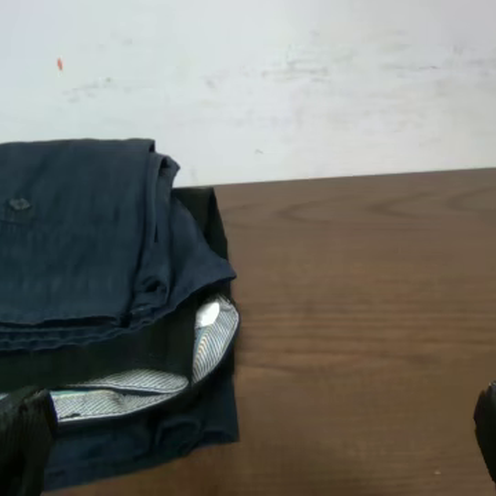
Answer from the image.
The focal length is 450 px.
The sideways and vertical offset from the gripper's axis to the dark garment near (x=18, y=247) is 16.7 cm left and 5.8 cm down.
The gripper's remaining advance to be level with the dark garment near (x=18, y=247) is 19.7 cm.
